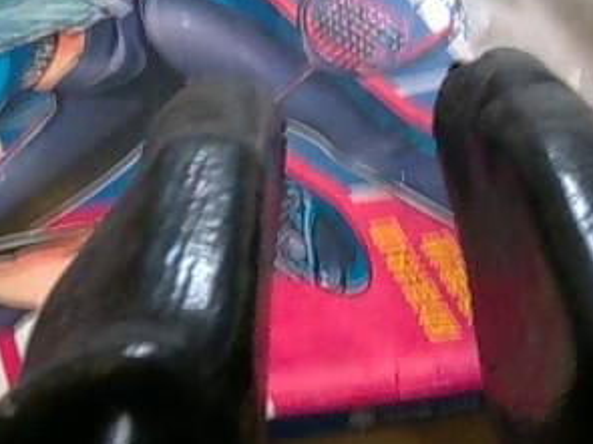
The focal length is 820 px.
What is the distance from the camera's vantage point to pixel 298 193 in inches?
6.73

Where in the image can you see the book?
[11, 151]

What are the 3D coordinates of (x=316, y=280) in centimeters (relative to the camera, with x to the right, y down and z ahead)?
(0.4, 1.2, 16.0)

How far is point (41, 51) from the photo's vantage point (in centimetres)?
20.4

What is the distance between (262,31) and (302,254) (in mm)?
63

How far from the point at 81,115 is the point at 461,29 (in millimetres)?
92

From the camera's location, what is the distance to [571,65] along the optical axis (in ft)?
0.667

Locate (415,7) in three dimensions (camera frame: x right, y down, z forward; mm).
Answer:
(28, -52, 192)

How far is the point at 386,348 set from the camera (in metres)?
0.151

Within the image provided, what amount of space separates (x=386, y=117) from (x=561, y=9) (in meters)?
0.071

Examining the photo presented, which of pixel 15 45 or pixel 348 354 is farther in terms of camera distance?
pixel 15 45

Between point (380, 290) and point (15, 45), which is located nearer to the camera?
point (380, 290)

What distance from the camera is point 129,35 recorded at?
0.202 m

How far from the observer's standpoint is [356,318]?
155mm

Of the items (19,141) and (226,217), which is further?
(19,141)

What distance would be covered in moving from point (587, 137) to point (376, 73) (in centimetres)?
11.3

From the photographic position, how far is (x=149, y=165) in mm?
82

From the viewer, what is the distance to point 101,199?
0.582ft
